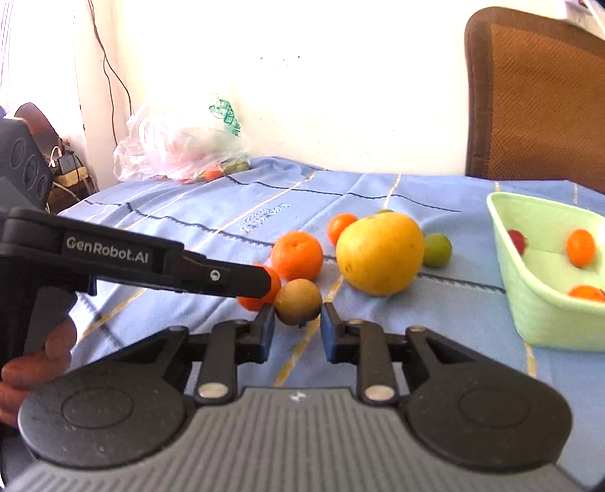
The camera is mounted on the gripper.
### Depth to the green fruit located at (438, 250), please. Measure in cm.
21.0 cm.

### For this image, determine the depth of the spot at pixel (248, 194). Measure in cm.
42.0 cm.

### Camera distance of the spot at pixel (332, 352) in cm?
9.5 cm.

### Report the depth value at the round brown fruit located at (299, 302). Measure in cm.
13.3 cm.

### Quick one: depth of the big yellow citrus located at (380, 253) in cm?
16.7 cm.

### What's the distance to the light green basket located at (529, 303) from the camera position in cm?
11.9 cm.

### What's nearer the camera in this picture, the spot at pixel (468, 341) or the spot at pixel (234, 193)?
The spot at pixel (468, 341).

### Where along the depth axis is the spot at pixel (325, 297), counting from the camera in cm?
20.3 cm.

